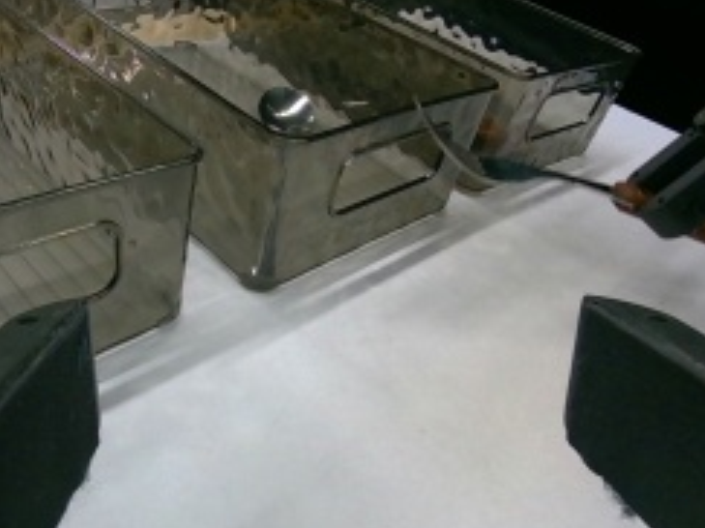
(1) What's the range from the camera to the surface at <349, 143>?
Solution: Around 258mm
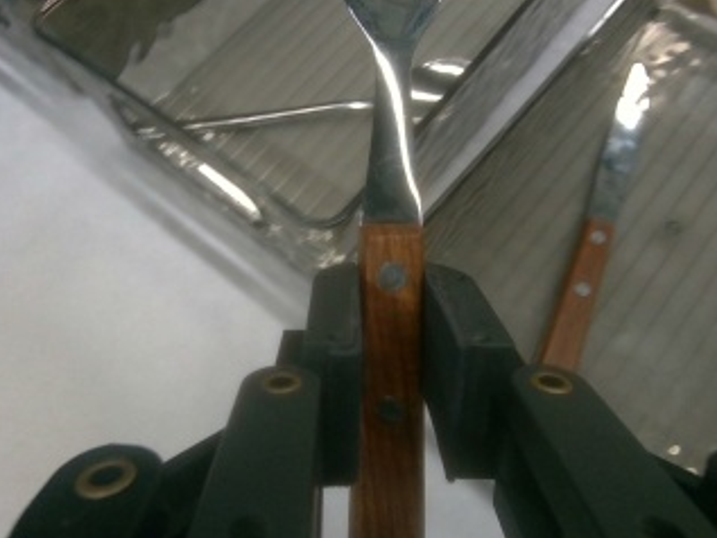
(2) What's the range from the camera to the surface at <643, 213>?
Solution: Around 240mm
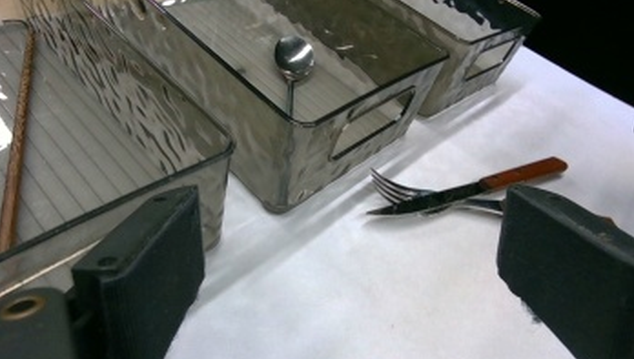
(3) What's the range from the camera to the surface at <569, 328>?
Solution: Around 77mm
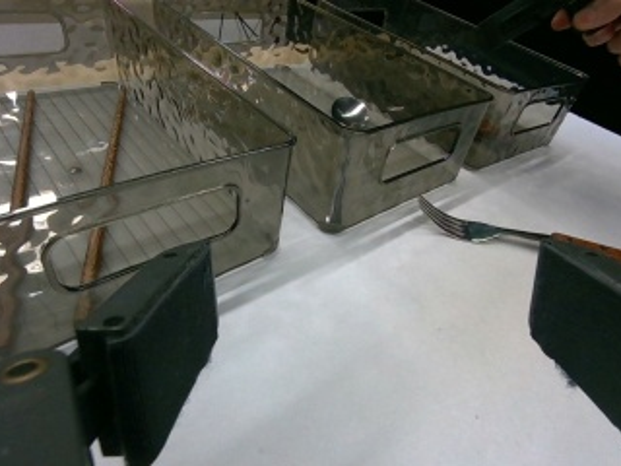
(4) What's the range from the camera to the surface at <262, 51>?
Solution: Around 471mm
